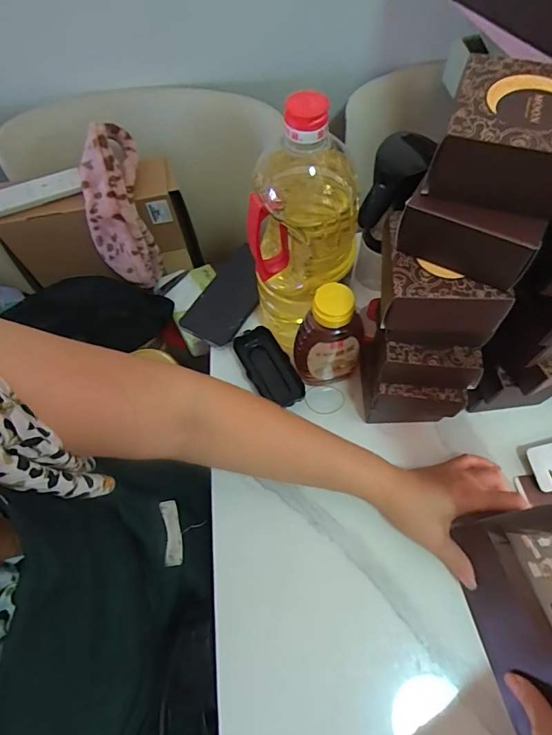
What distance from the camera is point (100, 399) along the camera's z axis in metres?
0.313

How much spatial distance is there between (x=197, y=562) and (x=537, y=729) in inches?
13.13

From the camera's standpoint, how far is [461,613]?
0.420 metres

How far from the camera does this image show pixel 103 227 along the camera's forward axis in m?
0.610

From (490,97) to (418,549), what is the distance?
1.294 ft

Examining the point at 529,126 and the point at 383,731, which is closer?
the point at 529,126

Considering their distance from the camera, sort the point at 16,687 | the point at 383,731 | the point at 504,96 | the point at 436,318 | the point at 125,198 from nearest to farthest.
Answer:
the point at 16,687 → the point at 504,96 → the point at 436,318 → the point at 383,731 → the point at 125,198

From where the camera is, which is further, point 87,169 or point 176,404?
point 87,169

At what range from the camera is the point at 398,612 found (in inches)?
16.94

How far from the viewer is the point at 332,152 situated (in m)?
0.406

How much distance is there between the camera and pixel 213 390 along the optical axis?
1.296 feet

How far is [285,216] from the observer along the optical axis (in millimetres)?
386

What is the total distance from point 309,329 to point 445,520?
0.230 meters

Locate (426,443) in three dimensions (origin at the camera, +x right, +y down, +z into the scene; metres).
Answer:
(0.174, 0.088, 0.506)

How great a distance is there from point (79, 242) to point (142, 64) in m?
0.262

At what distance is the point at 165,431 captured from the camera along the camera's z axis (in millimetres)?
368

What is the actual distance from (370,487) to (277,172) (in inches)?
12.43

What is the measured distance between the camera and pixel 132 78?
63.2 cm

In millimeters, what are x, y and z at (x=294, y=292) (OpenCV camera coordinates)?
(21, -84, 488)

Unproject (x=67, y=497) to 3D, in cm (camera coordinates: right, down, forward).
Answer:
(-16.4, 10.2, 34.4)

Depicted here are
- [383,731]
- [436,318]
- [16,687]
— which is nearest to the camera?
[16,687]

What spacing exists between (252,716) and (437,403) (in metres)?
0.339

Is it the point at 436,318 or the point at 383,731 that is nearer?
the point at 436,318
